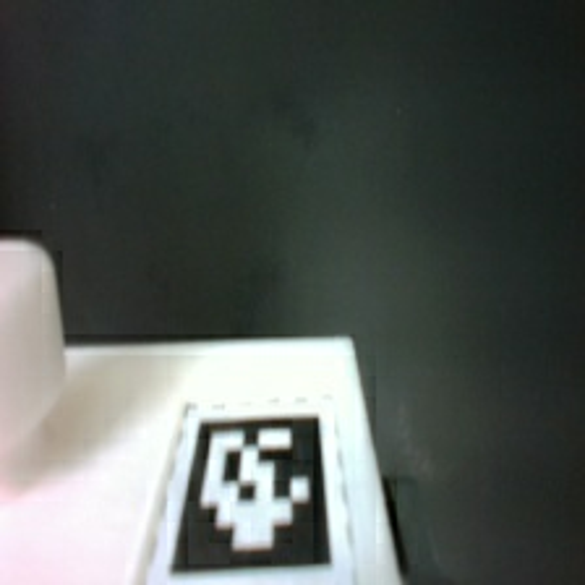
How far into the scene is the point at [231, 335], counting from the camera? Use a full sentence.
The point at [231, 335] lies at roughly 14.4 cm from the camera.
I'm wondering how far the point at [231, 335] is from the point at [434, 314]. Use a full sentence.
Going straight from the point at [434, 314] to the point at [231, 335] covers 7.1 cm.
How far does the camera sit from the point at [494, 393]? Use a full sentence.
The range from the camera to the point at [494, 393] is 15.1 cm.
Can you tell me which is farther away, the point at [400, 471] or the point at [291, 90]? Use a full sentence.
Looking at the point at [400, 471] and the point at [291, 90], the one further back is the point at [400, 471].
